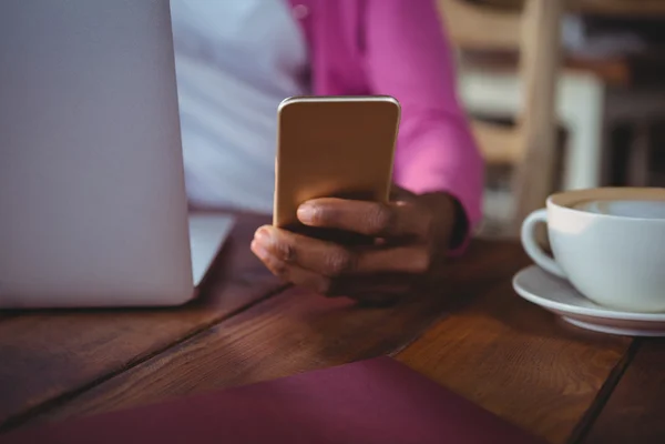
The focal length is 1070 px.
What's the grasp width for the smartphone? around 7.4 centimeters
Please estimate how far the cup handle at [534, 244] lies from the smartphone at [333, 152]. around 14.2 centimeters
